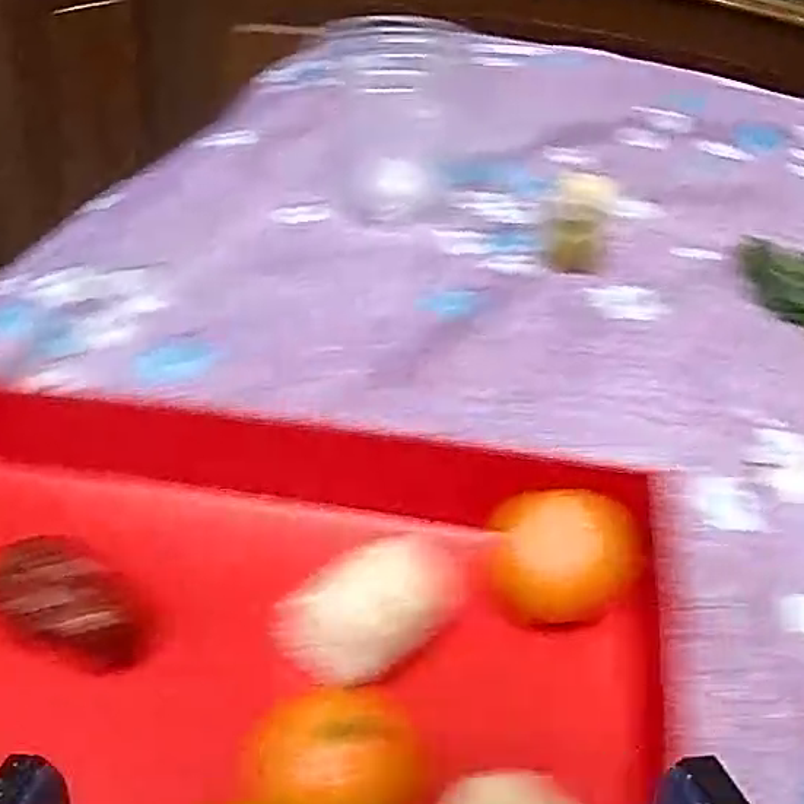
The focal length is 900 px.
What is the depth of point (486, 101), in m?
0.53
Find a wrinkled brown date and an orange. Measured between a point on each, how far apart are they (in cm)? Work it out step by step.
Wrinkled brown date: pixel (45, 590), depth ≈ 21.9 cm
Orange: pixel (565, 558), depth ≈ 22.5 cm
Gap across the image ≈ 13.3 cm
Depth gap = 22.5 - 21.9 = 0.6 cm
Distance = √(gap across the image² + depth gap²) = √(13.3² + 0.6²) = 13.3 cm
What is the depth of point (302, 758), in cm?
18.1
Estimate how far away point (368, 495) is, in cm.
26.1
